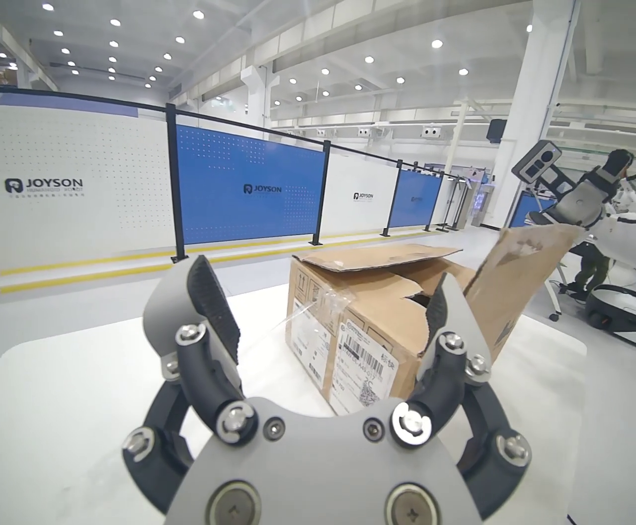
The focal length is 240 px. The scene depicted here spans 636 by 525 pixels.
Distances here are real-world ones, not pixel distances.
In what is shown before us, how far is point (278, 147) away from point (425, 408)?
8.167 ft

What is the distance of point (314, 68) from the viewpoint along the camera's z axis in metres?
5.55

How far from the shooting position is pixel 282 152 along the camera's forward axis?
2.28 meters

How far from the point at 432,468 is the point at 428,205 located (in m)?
4.77

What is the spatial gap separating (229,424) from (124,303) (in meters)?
1.81

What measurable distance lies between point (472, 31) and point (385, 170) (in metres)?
4.12

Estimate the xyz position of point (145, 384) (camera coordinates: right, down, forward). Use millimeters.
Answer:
(-242, 165, 309)

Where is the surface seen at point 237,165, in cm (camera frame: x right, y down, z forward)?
(-76.0, -86.7, 208.3)

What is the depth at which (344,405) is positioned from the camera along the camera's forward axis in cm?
28.4

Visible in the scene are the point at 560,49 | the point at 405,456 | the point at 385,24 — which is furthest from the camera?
the point at 385,24

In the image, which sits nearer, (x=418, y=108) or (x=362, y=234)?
(x=362, y=234)

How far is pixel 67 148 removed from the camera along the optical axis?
139.7 centimetres

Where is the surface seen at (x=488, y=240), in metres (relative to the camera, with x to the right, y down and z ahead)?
(3.106, -0.423, 4.409)

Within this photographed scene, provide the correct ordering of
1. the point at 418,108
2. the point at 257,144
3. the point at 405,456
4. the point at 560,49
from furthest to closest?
1. the point at 418,108
2. the point at 560,49
3. the point at 257,144
4. the point at 405,456

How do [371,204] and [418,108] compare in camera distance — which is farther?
[418,108]

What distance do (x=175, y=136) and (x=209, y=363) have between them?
221.5cm

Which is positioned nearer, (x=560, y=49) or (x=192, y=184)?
(x=192, y=184)

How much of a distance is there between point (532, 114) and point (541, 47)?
3.748 ft

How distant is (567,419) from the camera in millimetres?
329

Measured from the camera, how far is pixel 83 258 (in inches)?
65.06

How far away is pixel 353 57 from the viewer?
5.18 meters

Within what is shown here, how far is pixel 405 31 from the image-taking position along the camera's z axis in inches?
189.79

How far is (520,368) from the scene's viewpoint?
17.14 inches
